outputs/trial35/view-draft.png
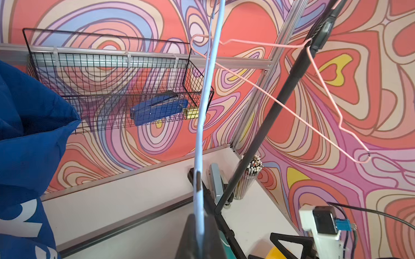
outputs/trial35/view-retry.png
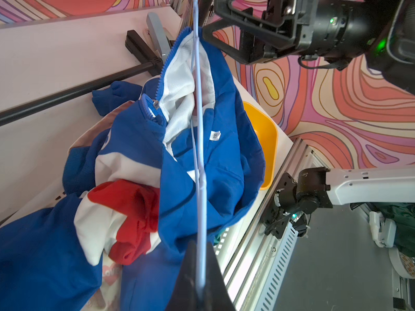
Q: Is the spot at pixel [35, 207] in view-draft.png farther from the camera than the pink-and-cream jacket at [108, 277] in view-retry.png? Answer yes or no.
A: Yes
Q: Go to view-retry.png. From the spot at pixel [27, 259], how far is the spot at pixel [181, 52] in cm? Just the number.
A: 27.1
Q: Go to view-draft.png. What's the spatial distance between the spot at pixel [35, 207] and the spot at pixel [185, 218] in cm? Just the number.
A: 44.7
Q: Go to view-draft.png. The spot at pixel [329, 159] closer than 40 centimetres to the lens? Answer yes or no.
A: No
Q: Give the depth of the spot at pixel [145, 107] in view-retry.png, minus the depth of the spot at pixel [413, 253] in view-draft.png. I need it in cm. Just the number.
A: -37.5
